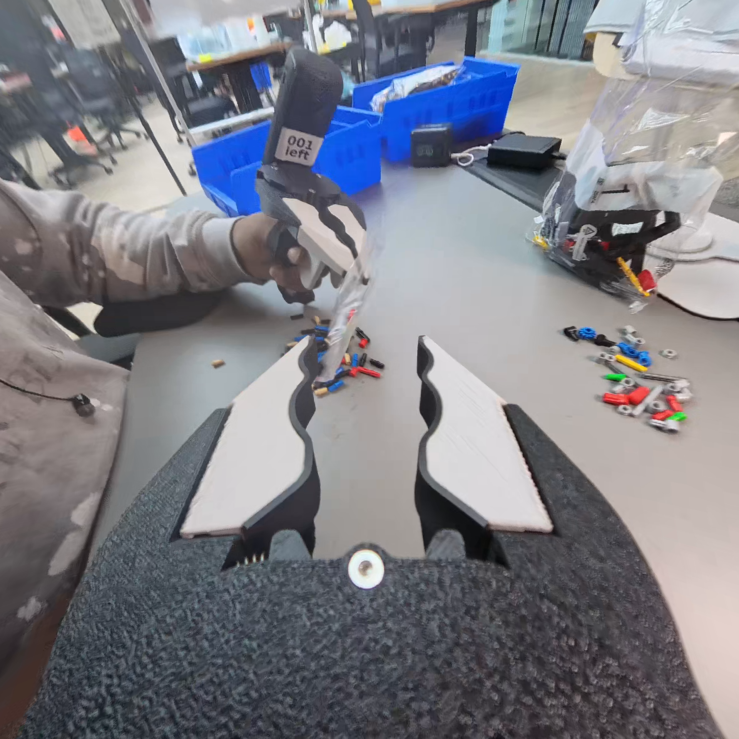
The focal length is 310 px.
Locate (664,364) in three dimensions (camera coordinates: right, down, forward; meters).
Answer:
(0.252, -0.004, 0.265)

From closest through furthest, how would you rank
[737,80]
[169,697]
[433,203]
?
[169,697]
[737,80]
[433,203]

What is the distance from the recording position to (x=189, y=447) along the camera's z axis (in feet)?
0.26

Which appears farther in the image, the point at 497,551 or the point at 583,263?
the point at 583,263

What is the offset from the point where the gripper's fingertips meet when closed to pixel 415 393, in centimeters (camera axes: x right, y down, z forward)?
(4.2, 3.6, 13.3)

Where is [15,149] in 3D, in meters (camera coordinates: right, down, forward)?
(-4.130, -2.560, 3.614)

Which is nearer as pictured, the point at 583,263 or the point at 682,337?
the point at 682,337

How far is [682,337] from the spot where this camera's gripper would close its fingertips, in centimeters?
31.0

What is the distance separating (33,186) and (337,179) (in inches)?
172.82

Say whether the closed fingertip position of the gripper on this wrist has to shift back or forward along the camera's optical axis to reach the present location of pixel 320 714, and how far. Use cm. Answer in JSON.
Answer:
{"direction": "back", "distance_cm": 11.5}

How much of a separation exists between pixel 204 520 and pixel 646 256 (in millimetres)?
407

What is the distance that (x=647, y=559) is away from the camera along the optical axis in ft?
0.60

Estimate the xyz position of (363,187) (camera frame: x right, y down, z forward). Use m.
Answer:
(-0.011, -0.345, 0.587)

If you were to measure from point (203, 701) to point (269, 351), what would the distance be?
12.99 inches

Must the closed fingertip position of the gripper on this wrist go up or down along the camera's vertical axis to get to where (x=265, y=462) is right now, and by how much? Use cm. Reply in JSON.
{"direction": "down", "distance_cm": 3.7}

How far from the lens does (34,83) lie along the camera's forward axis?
3.00 m

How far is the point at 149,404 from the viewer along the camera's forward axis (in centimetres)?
32.5

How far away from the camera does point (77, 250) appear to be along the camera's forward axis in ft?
1.18

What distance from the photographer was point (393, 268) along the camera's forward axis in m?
0.42

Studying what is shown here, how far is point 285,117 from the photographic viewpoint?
258 millimetres

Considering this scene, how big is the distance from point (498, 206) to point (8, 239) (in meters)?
0.60

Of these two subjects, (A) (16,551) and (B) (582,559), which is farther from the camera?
(A) (16,551)

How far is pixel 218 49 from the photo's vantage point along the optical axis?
2.20m

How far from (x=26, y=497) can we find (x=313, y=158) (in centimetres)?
35.7

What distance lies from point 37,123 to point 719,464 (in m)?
5.28

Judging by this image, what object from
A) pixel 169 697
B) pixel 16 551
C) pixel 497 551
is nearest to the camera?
pixel 169 697

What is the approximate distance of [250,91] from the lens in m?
2.51
